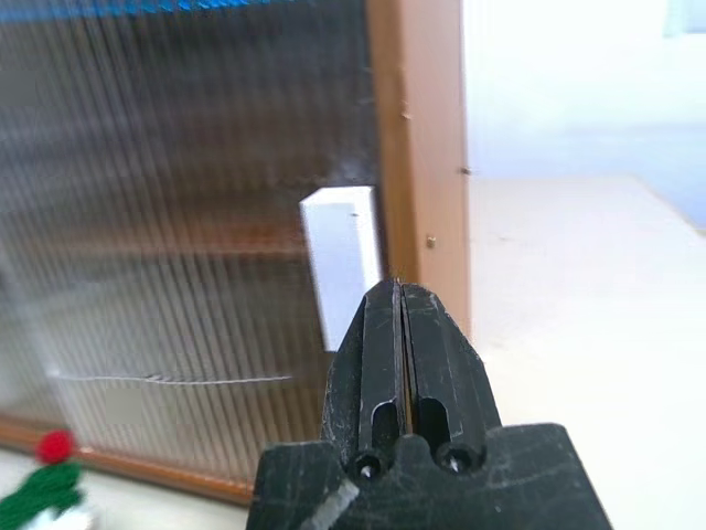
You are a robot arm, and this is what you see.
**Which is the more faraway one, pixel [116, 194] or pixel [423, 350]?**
pixel [116, 194]

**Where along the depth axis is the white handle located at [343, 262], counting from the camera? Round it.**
approx. 14 cm

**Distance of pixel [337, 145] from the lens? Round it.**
approx. 15 cm

